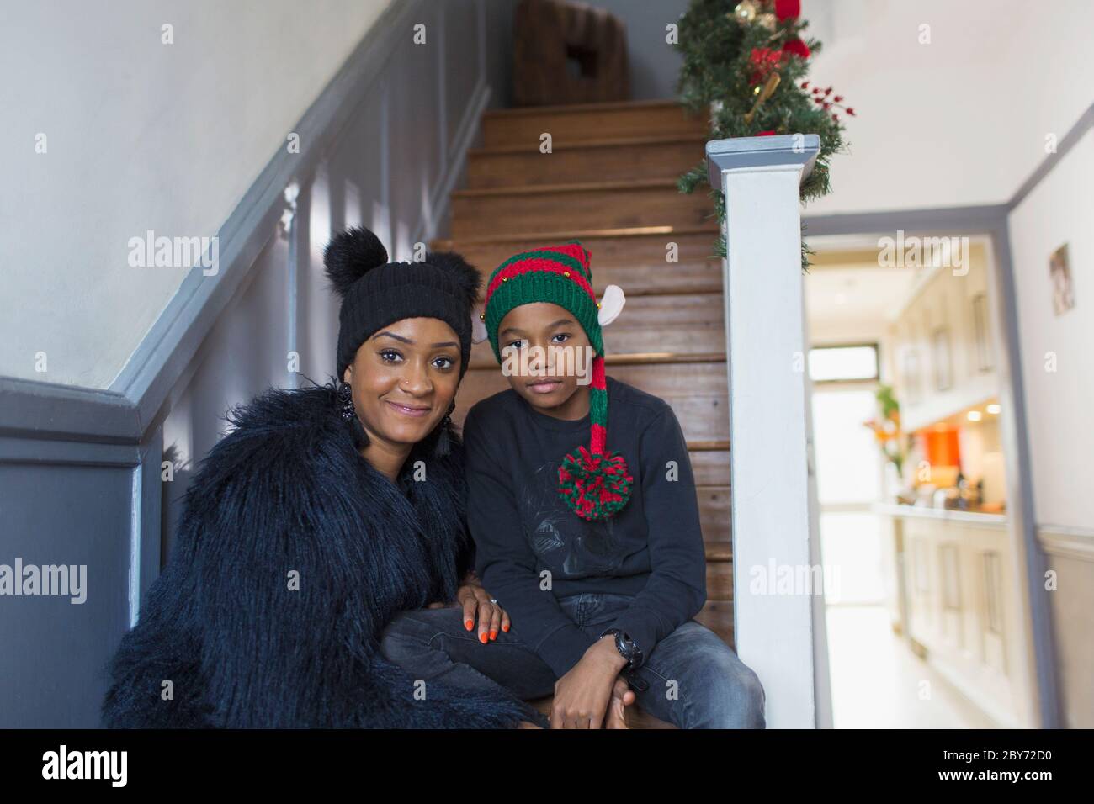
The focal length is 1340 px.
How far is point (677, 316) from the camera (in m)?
2.688
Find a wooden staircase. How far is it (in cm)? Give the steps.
Location: (627, 254)
Edge pixels: (553, 109), (732, 643)
Apparent size = sqrt((732 - 553)^2 + (643 - 109)^2) = 563 px
Real size: about 129.3 cm
Depth = focal length * real size / apparent size = 1340 * 129.3 / 563 = 307.7 cm
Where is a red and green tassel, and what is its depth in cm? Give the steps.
Location: (593, 464)
Edge pixels: (593, 521), (600, 355)
Apparent size = sqrt((600 - 593)^2 + (521 - 355)^2) = 166 px
Real size: about 21.8 cm
Depth = focal length * real size / apparent size = 1340 * 21.8 / 166 = 176.0 cm
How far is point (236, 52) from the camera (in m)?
2.054
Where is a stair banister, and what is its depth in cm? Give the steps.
Location: (772, 424)
Edge pixels: (758, 139), (788, 726)
Apparent size = sqrt((788 - 758)^2 + (726 - 139)^2) = 588 px
Real size: about 71.3 cm
Depth = focal length * real size / apparent size = 1340 * 71.3 / 588 = 162.5 cm
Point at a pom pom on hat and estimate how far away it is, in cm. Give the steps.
Location: (353, 257)
Edge pixels: (331, 283), (374, 234)
Apparent size = sqrt((374 - 331)^2 + (283 - 234)^2) = 65 px
Real size: about 8.7 cm
Depth = focal length * real size / apparent size = 1340 * 8.7 / 65 = 179.4 cm
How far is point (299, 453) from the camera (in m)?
1.621
